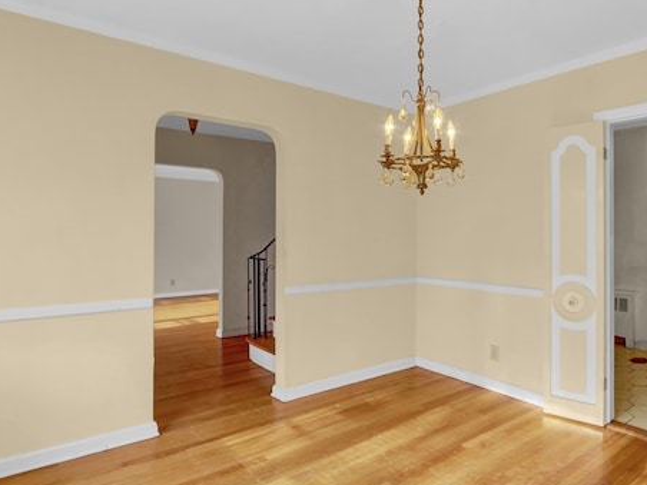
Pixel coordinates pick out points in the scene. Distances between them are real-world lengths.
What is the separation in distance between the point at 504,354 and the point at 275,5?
342 centimetres

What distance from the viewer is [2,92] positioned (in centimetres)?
291

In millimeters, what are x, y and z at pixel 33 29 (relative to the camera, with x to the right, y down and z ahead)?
(-1817, -1356, 2988)

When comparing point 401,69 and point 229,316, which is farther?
point 229,316

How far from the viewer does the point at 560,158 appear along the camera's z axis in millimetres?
3374

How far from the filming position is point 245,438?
3.33 metres

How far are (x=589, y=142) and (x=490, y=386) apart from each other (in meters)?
2.37

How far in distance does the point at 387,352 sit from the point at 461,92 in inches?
110

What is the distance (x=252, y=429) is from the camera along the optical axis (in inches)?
137

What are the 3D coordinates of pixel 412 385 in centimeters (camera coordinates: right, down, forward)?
(89, 140, 427)

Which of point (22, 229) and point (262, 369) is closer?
point (22, 229)

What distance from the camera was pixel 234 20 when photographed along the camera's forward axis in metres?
3.03

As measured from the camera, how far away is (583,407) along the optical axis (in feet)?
10.8

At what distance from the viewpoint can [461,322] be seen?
4374mm

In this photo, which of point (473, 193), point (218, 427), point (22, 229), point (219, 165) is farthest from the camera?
point (219, 165)

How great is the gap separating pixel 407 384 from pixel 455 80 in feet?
9.69

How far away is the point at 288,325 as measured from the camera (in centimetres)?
404

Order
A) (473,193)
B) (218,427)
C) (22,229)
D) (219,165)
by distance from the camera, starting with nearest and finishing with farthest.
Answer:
(22,229) → (218,427) → (473,193) → (219,165)

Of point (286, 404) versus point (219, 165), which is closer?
point (286, 404)

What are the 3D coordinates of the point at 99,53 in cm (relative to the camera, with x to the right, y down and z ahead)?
(-151, -130, 318)

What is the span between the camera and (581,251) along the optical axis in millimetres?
3272

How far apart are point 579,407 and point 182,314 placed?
6791mm

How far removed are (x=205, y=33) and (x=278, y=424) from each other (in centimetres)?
298
